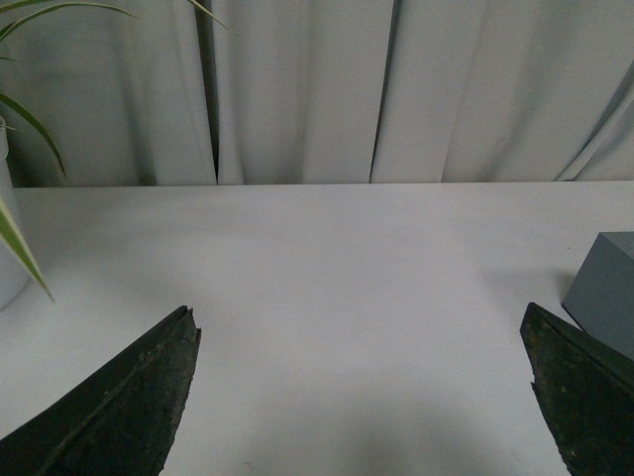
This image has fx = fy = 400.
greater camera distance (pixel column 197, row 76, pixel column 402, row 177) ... pixel column 402, row 177
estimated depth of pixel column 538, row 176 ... 587 millimeters
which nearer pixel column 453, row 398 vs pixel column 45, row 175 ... pixel column 453, row 398
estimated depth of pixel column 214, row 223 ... 469 millimeters
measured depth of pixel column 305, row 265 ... 409 millimeters
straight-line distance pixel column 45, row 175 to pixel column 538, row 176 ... 694 millimeters
